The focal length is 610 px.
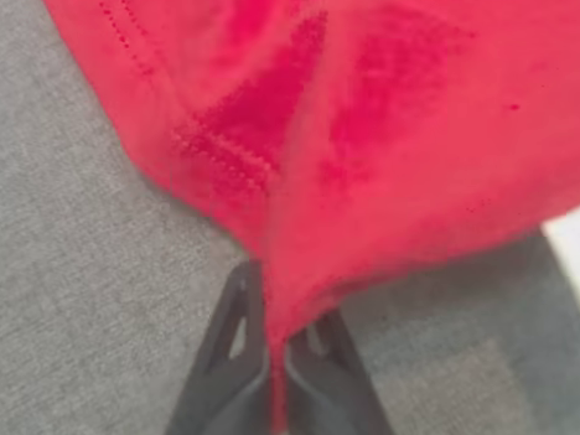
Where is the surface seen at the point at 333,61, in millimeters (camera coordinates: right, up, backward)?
(8, 30, -115)

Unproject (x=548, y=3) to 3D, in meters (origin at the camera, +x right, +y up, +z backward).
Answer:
(0.052, 0.043, -0.121)

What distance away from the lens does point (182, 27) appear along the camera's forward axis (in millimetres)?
131

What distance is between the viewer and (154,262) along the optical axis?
132 millimetres

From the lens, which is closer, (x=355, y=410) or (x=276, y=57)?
(x=355, y=410)

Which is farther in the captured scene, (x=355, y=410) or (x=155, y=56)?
(x=155, y=56)

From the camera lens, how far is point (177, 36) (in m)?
0.131

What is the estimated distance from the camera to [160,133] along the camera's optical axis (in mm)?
124

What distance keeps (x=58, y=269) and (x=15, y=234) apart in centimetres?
1.4

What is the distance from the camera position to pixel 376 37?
0.381ft

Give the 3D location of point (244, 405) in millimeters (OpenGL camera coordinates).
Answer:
(-5, -22, -73)

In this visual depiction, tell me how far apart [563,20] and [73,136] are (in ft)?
0.356

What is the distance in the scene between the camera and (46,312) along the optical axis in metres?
0.132

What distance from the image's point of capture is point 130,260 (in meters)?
0.132

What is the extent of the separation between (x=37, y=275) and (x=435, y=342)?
3.38 inches

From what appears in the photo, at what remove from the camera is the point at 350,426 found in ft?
0.228

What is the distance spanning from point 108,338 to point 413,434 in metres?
0.064

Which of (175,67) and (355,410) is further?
(175,67)

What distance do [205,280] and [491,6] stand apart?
0.081 m

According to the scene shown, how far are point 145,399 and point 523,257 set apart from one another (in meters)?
0.082

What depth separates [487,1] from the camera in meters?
0.123
